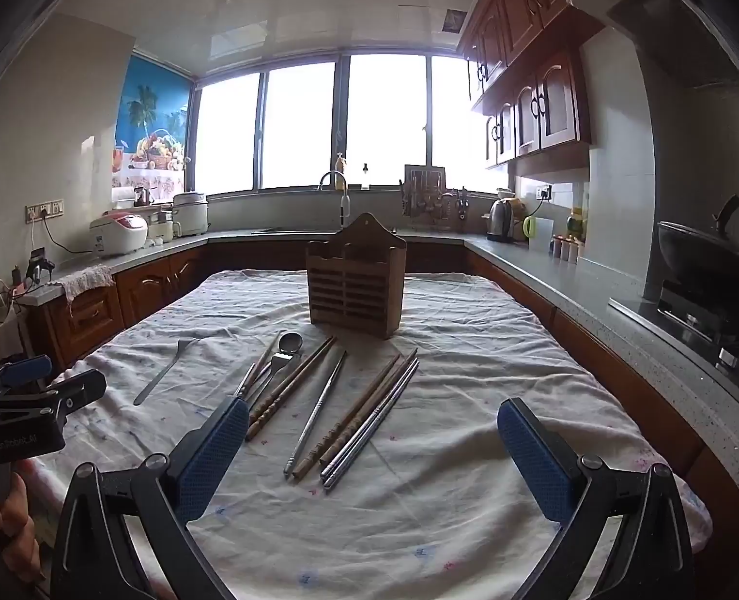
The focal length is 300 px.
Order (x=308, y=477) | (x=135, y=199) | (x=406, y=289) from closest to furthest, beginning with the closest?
(x=308, y=477)
(x=406, y=289)
(x=135, y=199)

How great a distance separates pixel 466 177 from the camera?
6.562ft

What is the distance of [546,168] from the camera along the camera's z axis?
136.6 centimetres

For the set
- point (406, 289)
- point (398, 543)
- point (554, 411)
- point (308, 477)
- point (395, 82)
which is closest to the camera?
point (398, 543)

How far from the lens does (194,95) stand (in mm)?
1848

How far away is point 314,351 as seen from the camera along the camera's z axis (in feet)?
1.340

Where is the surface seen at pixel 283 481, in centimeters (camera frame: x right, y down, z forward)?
(-6.8, 14.1, 19.5)

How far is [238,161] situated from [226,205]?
15.99 inches

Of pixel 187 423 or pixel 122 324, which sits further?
pixel 122 324

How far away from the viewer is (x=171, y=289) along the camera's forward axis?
124.8 centimetres

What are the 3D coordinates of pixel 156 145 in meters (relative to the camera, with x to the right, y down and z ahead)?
(-1.614, -1.190, 1.605)

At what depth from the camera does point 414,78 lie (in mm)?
1820

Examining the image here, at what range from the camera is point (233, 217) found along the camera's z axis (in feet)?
6.792

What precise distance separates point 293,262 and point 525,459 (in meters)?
1.551

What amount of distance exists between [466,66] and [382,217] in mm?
1419

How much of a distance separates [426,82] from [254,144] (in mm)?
1440

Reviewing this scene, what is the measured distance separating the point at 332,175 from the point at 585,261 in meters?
1.656

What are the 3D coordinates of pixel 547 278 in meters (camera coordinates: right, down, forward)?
(0.453, -0.059, 0.664)

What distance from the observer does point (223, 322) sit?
0.489 metres

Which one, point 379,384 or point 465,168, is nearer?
point 379,384

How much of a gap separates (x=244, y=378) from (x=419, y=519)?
25.7 cm

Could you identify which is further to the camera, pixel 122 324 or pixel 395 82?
pixel 395 82

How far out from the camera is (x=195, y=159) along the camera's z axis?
2.081 metres
